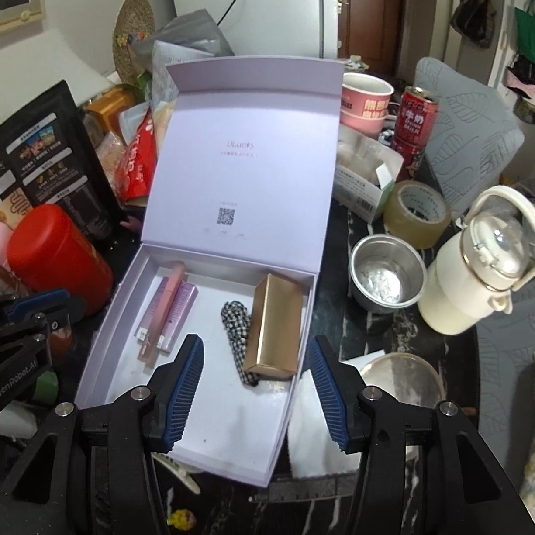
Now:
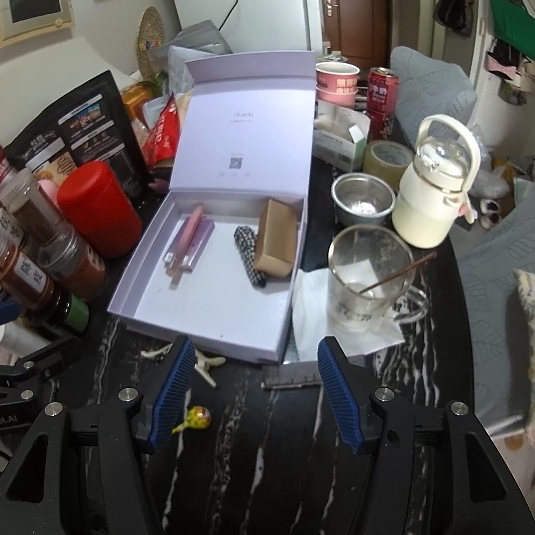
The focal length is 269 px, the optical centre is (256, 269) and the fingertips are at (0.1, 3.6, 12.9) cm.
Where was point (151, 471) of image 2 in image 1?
out of view
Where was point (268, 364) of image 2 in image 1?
[256, 487]
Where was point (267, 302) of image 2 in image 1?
[259, 406]
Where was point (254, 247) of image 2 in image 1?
[246, 338]
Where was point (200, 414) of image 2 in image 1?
[184, 519]
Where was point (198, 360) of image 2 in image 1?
[179, 468]
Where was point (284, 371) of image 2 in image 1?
[275, 489]
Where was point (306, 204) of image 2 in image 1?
[315, 282]
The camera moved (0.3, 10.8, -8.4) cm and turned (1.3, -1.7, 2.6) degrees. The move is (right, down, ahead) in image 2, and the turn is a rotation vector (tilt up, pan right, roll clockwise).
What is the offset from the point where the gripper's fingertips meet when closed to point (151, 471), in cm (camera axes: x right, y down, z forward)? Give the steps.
Match in image 1: out of view, so can't triangulate
Depth ≈ 24.0 cm
Right of the camera ≈ -12.7 cm
Down from the camera ≈ 24.4 cm
From the fingertips = (right, down, depth) - fingertips = (-12.7, 24.4, 24.0) - (0.1, 3.6, 12.9) = (-12.8, 20.8, 11.1) cm
If I closed now, would that point be between the fingertips? no
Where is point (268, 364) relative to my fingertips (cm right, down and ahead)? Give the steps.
Match in image 1: (256, 487)
Lens distortion: too large to triangulate
Depth ≈ 30.4 cm
Right of the camera ≈ 1.4 cm
Down from the camera ≈ 11.2 cm
From the fingertips = (right, down, depth) - fingertips = (1.4, 11.2, 30.4) - (0.1, 3.6, 12.9) = (1.3, 7.6, 17.5) cm
If I closed now, would that point be between the fingertips? no
